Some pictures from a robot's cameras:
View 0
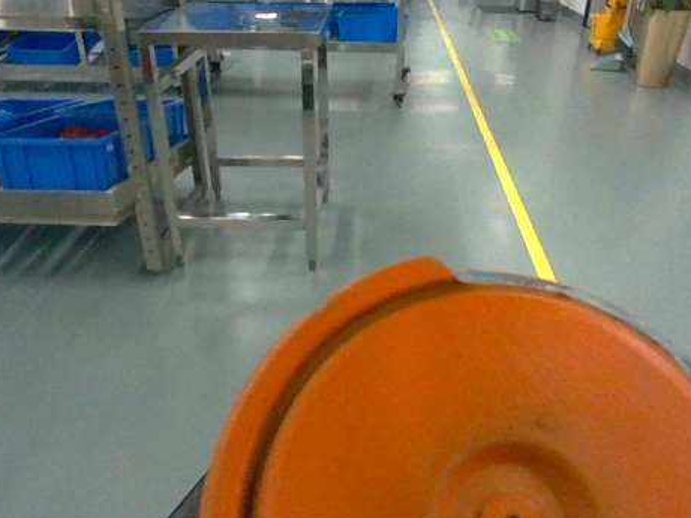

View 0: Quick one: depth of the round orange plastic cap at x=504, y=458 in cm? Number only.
8.0
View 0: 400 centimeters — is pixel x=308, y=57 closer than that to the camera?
yes
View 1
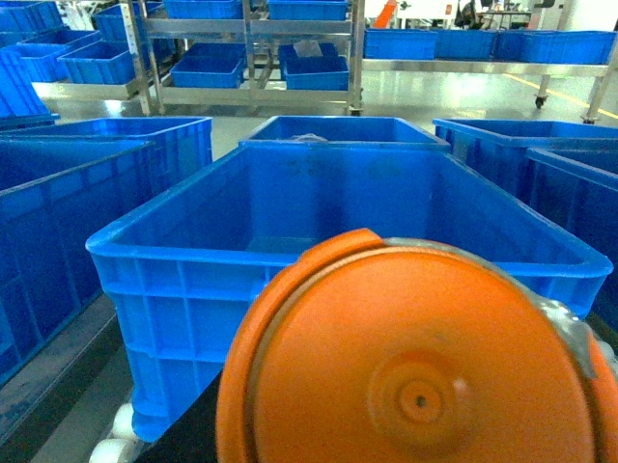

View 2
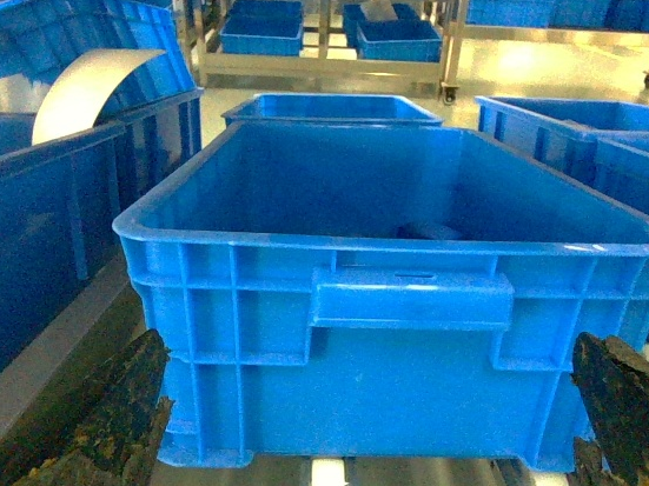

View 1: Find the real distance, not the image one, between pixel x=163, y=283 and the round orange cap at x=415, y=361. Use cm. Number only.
19.9
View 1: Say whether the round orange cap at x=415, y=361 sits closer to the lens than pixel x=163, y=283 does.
yes
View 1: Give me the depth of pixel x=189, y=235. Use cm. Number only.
38.3
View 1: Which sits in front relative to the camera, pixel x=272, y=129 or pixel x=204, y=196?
pixel x=204, y=196
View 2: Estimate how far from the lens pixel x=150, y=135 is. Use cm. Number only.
74.3
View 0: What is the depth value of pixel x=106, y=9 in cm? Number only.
164.8
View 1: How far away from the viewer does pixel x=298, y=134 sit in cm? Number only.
105.3
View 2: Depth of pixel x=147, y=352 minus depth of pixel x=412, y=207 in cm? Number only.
-57.6
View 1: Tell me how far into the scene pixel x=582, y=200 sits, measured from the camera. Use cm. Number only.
49.9
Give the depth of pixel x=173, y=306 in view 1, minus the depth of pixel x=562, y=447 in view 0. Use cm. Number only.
16.6
